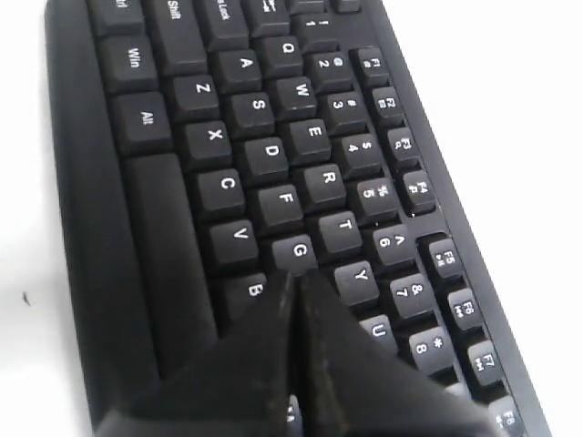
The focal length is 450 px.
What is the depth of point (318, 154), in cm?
17.1
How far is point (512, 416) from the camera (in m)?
0.157
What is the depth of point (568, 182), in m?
0.237
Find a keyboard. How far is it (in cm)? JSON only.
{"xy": [241, 140], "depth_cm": 16.6}
